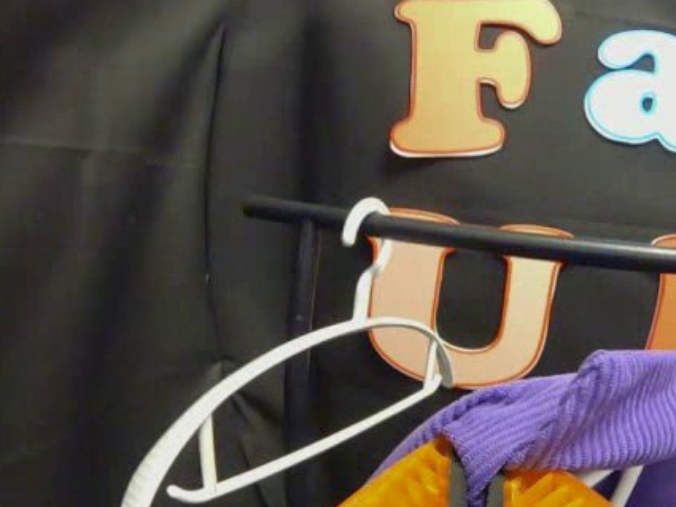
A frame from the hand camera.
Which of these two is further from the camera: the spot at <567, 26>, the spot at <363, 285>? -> The spot at <567, 26>.
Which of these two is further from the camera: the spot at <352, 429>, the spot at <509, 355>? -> The spot at <509, 355>.
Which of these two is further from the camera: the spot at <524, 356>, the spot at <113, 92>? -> The spot at <524, 356>.
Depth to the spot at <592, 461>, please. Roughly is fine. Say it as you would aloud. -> One hundred seventeen millimetres.
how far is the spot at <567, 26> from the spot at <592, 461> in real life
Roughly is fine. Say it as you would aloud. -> Seven hundred seventy-four millimetres.
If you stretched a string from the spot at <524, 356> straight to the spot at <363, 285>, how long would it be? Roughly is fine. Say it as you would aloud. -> Four hundred sixty-five millimetres.
